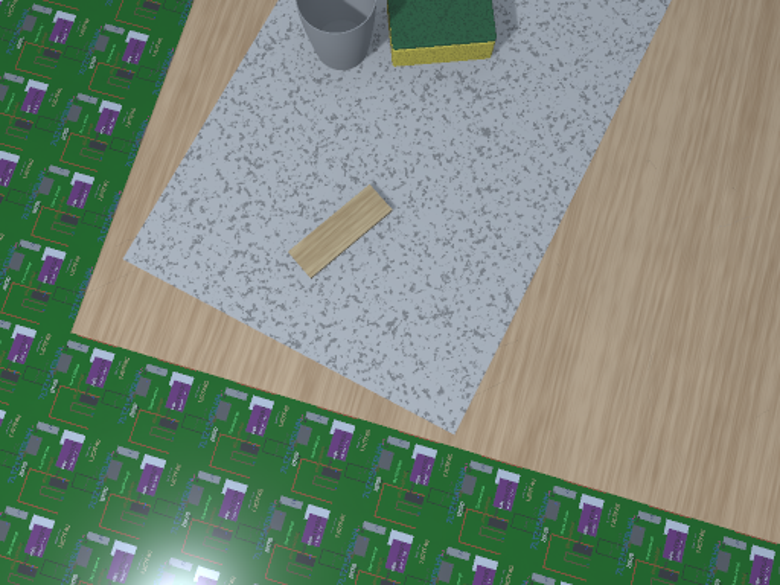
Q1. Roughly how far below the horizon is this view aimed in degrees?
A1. About 80°

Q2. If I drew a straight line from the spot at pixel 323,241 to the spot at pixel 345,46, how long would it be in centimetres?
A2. About 18.1 centimeters

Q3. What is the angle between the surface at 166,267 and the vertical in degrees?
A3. About 90°

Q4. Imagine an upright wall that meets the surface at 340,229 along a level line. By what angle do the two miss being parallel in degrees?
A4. About 90°

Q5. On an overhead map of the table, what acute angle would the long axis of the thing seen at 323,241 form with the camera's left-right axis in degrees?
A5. About 41°

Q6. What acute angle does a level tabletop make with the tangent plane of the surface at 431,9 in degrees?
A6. About 0°

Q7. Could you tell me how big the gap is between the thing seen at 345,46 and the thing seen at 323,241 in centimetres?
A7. About 12.1 centimeters

